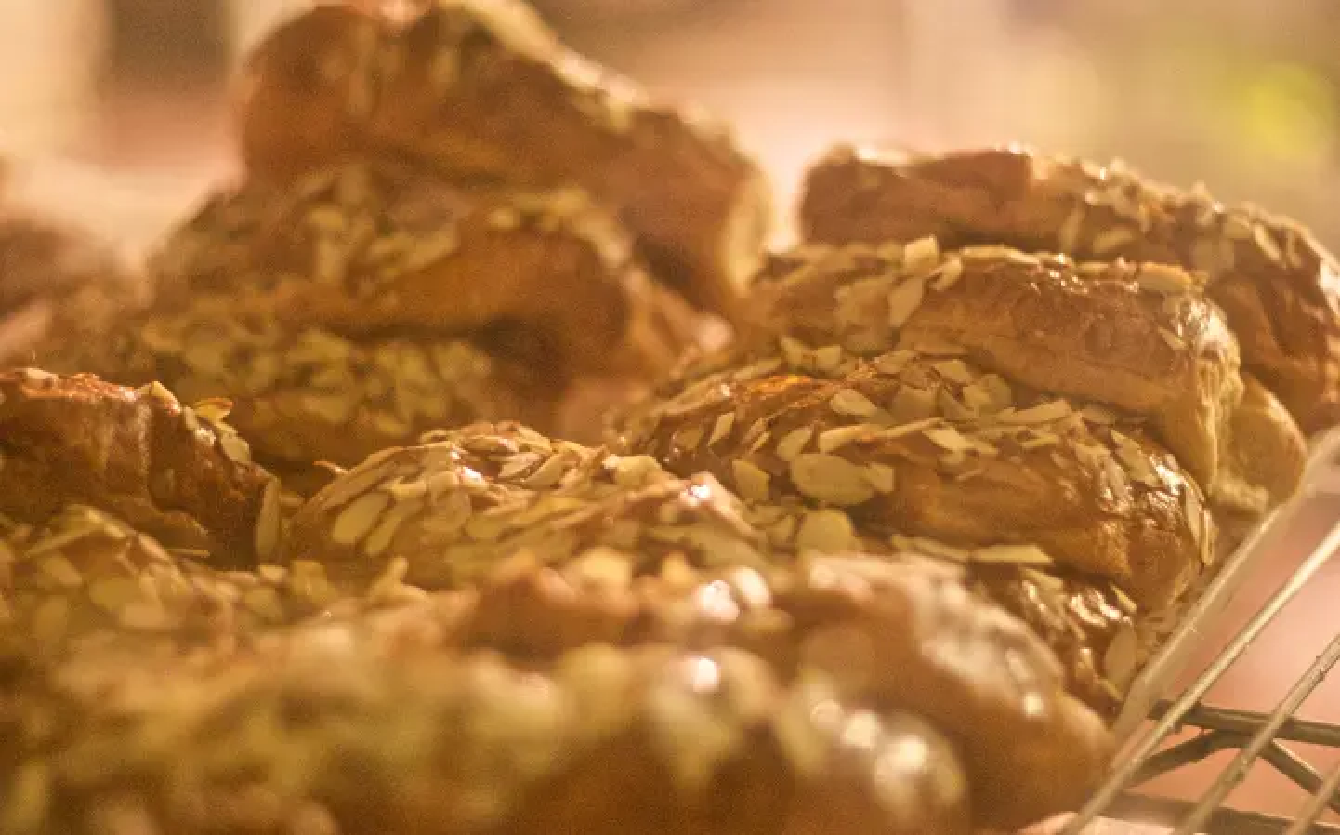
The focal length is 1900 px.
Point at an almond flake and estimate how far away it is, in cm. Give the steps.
Pixel: (829, 478)
Edges: (790, 467), (874, 493)
Apparent size = √((874 − 790)² + (493 − 467)²) = 88 px
Real size ≈ 1.7 cm
Depth = focal length × real size / apparent size = 1900 × 1.7 / 88 = 36.7 cm
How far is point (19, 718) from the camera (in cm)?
30.2
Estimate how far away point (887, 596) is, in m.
0.307
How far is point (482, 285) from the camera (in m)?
0.525
